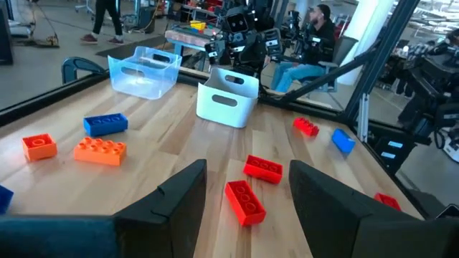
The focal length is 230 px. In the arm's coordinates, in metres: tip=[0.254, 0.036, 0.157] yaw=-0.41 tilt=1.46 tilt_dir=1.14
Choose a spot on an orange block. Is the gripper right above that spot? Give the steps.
Orange block: at (97, 150)
Going straight down, the gripper lands: below the image
Offset right in the image: about -0.177 m
Offset up in the image: about 0.197 m
Image right, in the arm's axes = (cos(yaw), sin(yaw)) = (cos(-0.41), sin(-0.41)) = (0.917, -0.399)
Image up, in the arm's axes = (-sin(yaw), cos(yaw)) = (0.399, 0.917)
Move = offset right * image right + offset up * image up = -0.177 * (0.917, -0.399) + 0.197 * (0.399, 0.917) = (-0.084, 0.251) m
Goal = tip + move = (0.254, 0.036) + (-0.084, 0.251) = (0.170, 0.287) m
Distance to move = sqrt((-0.084)^2 + 0.251^2) = 0.265 m
Lined up (within 0.02 m)? 0.265 >= 0.02, so no
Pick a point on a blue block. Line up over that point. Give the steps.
Blue block: at (104, 125)
Going straight down, the gripper lands: below the image
Offset right in the image: about -0.201 m
Offset up in the image: about 0.267 m
Image right, in the arm's axes = (cos(yaw), sin(yaw)) = (cos(-0.41), sin(-0.41)) = (0.917, -0.399)
Image up, in the arm's axes = (-sin(yaw), cos(yaw)) = (0.399, 0.917)
Move = offset right * image right + offset up * image up = -0.201 * (0.917, -0.399) + 0.267 * (0.399, 0.917) = (-0.078, 0.325) m
Goal = tip + move = (0.254, 0.036) + (-0.078, 0.325) = (0.176, 0.361) m
Distance to move = sqrt((-0.078)^2 + 0.325^2) = 0.334 m
Already lined up (within 0.02 m)? 0.334 >= 0.02, so no
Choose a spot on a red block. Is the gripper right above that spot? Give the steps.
Red block: at (263, 169)
Going straight down, the gripper lands: below the image
Offset right in the image: about 0.078 m
Offset up in the image: about 0.230 m
Image right, in the arm's axes = (cos(yaw), sin(yaw)) = (cos(-0.41), sin(-0.41)) = (0.917, -0.399)
Image up, in the arm's axes = (-sin(yaw), cos(yaw)) = (0.399, 0.917)
Move = offset right * image right + offset up * image up = 0.078 * (0.917, -0.399) + 0.230 * (0.399, 0.917) = (0.163, 0.180) m
Goal = tip + move = (0.254, 0.036) + (0.163, 0.180) = (0.417, 0.216) m
Distance to move = sqrt(0.163^2 + 0.180^2) = 0.243 m
Lined up (within 0.02 m)? 0.243 >= 0.02, so no
